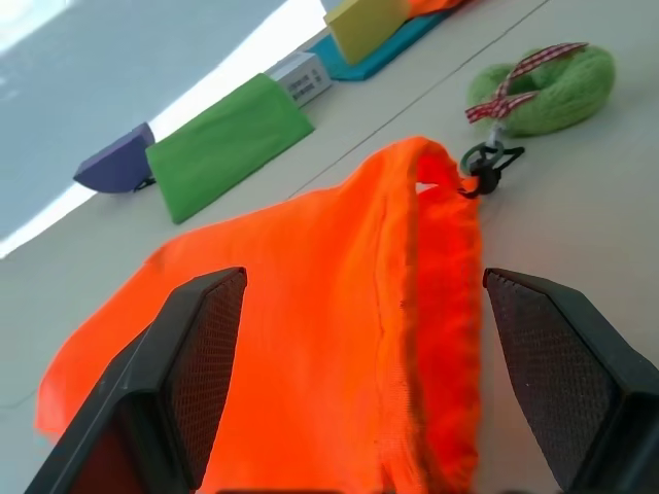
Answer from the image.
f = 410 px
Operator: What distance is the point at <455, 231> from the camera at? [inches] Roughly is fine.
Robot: 6in
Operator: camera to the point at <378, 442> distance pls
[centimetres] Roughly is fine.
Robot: 10cm
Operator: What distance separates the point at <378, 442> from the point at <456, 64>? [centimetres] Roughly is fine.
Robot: 30cm
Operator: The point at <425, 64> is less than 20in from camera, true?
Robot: yes
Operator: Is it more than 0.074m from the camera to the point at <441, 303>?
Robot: yes
